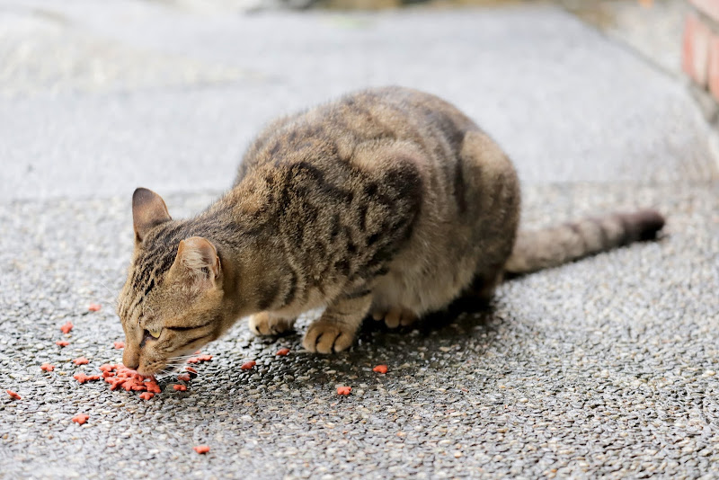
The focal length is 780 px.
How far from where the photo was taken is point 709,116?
5.73 m

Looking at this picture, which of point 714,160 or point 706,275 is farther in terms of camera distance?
point 714,160

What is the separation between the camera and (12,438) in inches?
107

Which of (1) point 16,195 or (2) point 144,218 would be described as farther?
(1) point 16,195

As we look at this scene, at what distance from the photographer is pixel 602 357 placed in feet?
11.1

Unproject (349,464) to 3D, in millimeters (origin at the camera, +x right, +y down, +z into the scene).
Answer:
(-35, 755, 2635)

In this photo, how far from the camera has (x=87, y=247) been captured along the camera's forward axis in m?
4.34

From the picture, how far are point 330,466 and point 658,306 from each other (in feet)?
6.69

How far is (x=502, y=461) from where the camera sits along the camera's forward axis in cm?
266

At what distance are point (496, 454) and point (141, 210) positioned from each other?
164 cm

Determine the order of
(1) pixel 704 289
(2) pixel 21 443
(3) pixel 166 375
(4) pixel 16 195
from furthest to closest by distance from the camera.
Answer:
(4) pixel 16 195 > (1) pixel 704 289 > (3) pixel 166 375 > (2) pixel 21 443

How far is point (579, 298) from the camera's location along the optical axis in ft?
13.0

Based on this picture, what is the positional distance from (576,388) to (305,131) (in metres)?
1.57

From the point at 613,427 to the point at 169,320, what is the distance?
5.50 ft

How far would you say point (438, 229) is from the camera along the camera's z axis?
353 cm

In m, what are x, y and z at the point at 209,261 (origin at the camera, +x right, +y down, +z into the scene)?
(-0.54, 0.08, 2.82)

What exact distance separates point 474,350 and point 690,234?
1.93m

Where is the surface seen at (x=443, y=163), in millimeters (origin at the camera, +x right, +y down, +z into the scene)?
(384, -351, 3574)

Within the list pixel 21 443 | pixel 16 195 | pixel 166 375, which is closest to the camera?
pixel 21 443

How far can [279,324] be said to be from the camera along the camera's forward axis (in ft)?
11.8

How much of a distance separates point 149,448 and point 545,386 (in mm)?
1549

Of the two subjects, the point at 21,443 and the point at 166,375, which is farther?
the point at 166,375

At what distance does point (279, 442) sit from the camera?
9.02ft
